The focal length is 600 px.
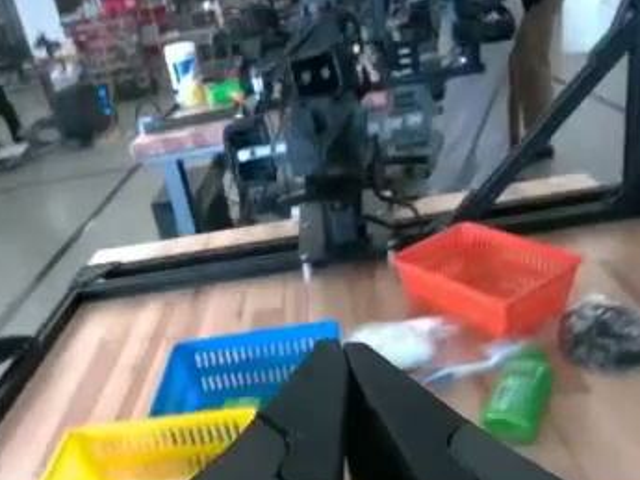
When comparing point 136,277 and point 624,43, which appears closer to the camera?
point 624,43

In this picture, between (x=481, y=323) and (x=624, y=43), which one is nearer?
(x=481, y=323)

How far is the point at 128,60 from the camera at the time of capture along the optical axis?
4.419 meters

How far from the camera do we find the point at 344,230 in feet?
2.517

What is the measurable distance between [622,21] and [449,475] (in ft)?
2.453

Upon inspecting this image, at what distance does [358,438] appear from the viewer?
0.279 ft

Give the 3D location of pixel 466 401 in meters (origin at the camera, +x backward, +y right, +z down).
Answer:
(-0.501, 0.122, 0.135)

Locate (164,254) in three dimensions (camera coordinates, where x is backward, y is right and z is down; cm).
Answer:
(-91.8, -24.1, 2.3)

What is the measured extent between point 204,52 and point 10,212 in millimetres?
2724

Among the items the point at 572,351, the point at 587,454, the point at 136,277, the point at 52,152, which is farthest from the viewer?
the point at 52,152

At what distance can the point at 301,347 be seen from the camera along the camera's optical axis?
0.550m

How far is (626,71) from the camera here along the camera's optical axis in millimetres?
731

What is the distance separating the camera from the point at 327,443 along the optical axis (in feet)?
0.218

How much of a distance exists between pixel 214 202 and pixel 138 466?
1652 millimetres

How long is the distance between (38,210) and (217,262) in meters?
3.751

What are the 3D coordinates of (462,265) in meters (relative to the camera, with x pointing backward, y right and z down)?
(-0.687, 0.160, 0.030)

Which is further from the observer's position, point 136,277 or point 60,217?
point 60,217

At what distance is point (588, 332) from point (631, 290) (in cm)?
10.6

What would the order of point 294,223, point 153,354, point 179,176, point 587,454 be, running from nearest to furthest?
point 587,454 < point 153,354 < point 294,223 < point 179,176

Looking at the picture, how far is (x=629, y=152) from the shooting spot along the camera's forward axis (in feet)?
2.431

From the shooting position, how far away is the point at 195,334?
2.235 feet

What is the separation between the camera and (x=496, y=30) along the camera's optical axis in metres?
1.593

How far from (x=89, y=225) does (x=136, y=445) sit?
3.457 m
